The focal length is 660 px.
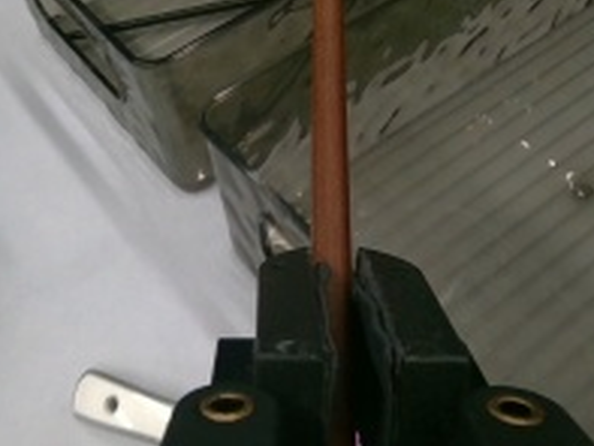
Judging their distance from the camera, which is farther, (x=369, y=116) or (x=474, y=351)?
(x=369, y=116)

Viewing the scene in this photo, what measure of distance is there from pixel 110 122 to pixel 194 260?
93 millimetres

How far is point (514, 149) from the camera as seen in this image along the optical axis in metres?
0.292

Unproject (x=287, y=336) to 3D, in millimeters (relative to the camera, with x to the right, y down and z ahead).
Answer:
(-1, 14, 80)

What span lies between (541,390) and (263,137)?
0.436 feet

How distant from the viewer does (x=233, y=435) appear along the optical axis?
0.065 m

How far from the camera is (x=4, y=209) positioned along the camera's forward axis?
288mm

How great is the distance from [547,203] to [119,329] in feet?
0.593

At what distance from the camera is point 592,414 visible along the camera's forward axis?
22.4 centimetres

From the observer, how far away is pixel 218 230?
0.275m

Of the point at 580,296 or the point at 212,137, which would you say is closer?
the point at 212,137

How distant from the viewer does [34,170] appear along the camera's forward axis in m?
0.299

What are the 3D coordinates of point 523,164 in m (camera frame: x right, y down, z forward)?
(0.097, -0.025, 0.287)

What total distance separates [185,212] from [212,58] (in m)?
0.072

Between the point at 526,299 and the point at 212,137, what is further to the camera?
the point at 526,299

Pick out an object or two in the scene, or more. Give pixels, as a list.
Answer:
- reddish-brown chopstick [327, 73]

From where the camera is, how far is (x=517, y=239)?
26.6 cm

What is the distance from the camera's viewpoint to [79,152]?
30.4 centimetres
